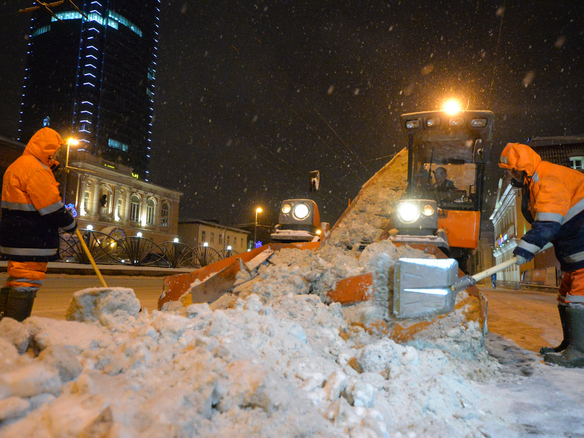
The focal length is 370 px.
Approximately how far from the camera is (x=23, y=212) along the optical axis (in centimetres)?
341

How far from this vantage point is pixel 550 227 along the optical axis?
10.0ft

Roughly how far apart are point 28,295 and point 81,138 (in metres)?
78.4

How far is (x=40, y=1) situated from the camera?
1014 centimetres

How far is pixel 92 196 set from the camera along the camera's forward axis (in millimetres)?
41426

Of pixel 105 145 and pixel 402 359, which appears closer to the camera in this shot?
pixel 402 359

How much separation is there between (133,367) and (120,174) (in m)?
47.0

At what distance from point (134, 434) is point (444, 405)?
1.62 metres

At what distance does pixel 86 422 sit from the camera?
4.34ft

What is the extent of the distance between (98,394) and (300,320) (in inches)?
59.5

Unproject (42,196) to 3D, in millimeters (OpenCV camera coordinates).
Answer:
(-2279, -202, 3417)

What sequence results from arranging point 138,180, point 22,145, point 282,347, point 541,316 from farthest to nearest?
point 138,180 > point 22,145 > point 541,316 > point 282,347

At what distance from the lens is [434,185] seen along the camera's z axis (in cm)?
573

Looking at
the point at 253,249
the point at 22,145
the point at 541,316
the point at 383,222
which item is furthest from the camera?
the point at 22,145

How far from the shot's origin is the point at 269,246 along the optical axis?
166 inches

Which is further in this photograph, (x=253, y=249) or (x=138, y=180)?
(x=138, y=180)

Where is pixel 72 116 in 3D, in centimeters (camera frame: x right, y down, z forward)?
(-4293, -1998, 7306)

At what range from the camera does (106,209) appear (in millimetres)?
43030

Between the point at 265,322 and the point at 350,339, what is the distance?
2.58 ft

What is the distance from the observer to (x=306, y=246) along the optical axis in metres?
4.16

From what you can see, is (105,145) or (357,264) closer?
(357,264)

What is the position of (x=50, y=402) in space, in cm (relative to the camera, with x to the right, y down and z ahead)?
(-94, 71, 145)

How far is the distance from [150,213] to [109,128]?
1432 inches
